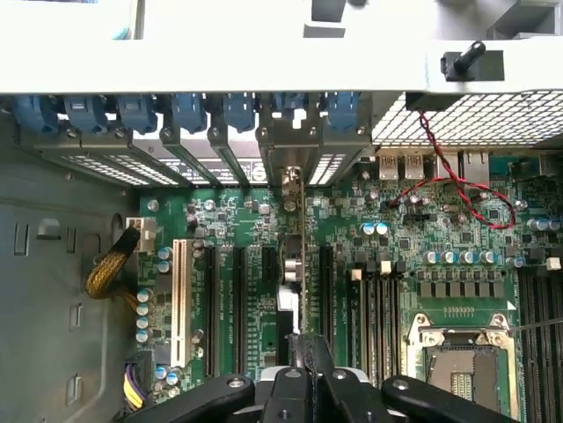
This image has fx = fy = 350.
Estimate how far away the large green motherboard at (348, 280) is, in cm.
25.4
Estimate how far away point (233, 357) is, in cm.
24.5
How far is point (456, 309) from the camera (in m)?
0.246
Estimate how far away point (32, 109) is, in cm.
13.2
